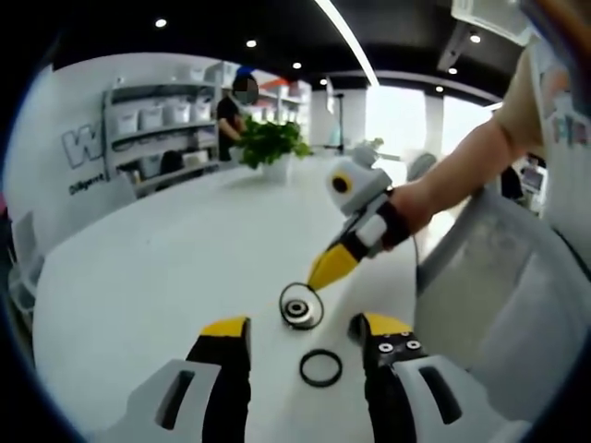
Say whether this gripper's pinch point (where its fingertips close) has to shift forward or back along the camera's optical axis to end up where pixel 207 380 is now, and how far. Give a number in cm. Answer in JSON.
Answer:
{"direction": "back", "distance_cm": 6.9}

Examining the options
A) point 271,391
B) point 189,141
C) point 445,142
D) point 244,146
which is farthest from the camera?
point 445,142

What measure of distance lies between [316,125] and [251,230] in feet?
16.200

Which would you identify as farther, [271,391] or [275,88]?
[275,88]

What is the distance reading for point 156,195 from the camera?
83.0 cm

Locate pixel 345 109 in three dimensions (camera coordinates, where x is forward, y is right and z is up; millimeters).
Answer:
(4394, 1145, 3087)

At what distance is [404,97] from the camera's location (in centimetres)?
364.1

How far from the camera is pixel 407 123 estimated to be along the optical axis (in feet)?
12.770

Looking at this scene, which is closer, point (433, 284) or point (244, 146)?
point (433, 284)

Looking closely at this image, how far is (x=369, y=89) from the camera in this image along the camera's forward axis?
3912 millimetres

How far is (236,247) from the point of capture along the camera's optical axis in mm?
389

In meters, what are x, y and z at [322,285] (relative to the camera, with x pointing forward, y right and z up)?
(0.171, 0.019, -0.053)

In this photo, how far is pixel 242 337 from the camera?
0.272 ft

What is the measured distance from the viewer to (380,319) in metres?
0.099

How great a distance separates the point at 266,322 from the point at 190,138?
2.866 metres

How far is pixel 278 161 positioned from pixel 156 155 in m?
1.773

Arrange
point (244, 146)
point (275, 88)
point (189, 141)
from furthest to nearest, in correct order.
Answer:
point (275, 88) > point (189, 141) > point (244, 146)

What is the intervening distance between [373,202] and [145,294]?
0.386m

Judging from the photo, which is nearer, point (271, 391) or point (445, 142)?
point (271, 391)

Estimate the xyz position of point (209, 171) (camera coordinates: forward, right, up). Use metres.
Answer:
(2.495, -1.319, 0.798)

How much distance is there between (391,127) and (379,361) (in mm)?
5279

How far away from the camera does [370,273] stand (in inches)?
12.28

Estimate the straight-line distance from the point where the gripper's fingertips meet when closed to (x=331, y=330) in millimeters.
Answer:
126

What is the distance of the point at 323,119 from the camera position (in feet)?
14.685

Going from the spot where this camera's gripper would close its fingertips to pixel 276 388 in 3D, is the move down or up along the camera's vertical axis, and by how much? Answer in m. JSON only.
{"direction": "down", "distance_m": 0.103}

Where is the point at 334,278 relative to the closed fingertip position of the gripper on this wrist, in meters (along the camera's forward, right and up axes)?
(0.056, 0.026, 0.013)

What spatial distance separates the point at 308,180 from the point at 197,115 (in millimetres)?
1879
